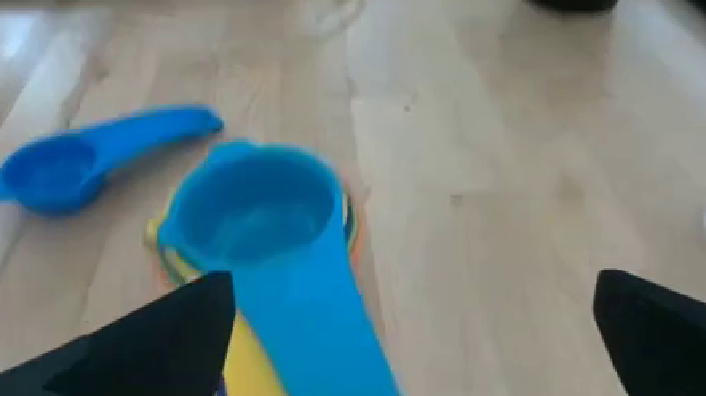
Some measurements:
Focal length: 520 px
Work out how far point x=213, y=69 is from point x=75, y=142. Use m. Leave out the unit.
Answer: 0.119
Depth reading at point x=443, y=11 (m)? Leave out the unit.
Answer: 0.425
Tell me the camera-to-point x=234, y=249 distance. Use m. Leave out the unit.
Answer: 0.206
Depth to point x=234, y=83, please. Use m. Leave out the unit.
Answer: 0.364
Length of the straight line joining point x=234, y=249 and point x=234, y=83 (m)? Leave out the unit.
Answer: 0.191
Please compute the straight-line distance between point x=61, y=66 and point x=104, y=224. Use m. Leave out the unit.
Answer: 0.180
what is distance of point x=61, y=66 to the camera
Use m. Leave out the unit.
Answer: 0.389
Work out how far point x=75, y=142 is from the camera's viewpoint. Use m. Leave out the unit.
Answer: 0.292
